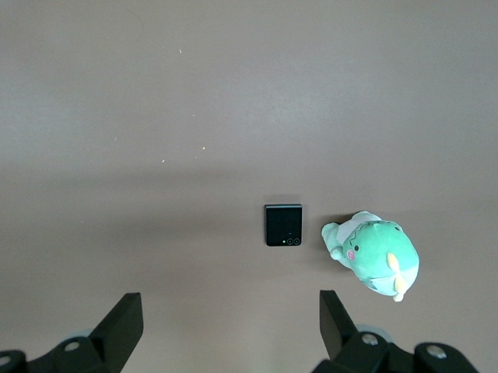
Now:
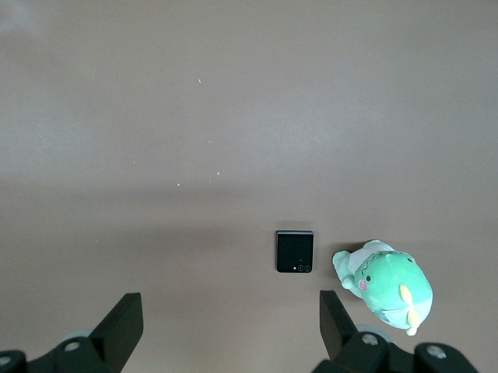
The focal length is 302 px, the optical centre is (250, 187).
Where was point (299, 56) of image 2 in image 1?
[283, 22]
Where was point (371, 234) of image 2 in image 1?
[359, 205]
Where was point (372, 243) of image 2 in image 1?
[360, 214]
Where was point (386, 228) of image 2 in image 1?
[374, 199]
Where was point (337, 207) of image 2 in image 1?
[325, 180]
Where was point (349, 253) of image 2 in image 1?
[338, 225]
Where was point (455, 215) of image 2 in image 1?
[442, 184]
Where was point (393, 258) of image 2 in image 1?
[381, 227]
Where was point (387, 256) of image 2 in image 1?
[375, 225]
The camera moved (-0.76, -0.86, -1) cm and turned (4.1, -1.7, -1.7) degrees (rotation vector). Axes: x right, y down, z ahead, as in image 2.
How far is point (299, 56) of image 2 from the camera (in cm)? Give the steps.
Match in image 1: (283, 22)
Lens distortion: small
With the camera's turn undone = (283, 22) rotated by (-4.1, 1.7, 1.7) degrees = (295, 50)
Shift in y = 50 − 56 = -6 px, too small to triangulate
Depth by eye ≈ 56.2 cm
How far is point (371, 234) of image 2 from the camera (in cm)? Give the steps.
Match in image 1: (359, 205)
Lens distortion: small
With the camera's turn undone = (359, 205) rotated by (-4.1, 1.7, 1.7) degrees = (369, 231)
Shift in y = 231 − 234 = -3 px, too small to triangulate
Depth by eye ≈ 59.4 cm
